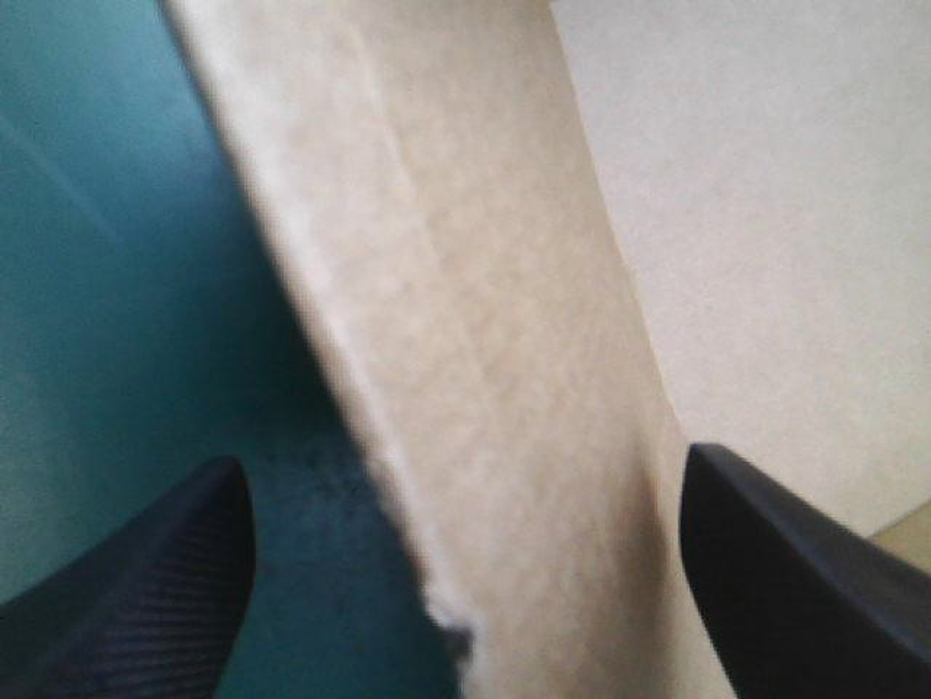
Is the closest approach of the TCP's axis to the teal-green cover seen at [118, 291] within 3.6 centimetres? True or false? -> false
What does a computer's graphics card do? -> It processes and produces the images shown on the screen.
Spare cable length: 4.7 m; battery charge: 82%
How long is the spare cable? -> It's 4.7 m.
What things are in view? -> Two dark gripper fingers, a tan cardboard-like piece with a paler flat panel, and a dark teal surface.
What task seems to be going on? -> The gripper seems to be reaching for the edge of a tan, cardboard-like piece.
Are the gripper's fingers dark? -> Yes, they look black.
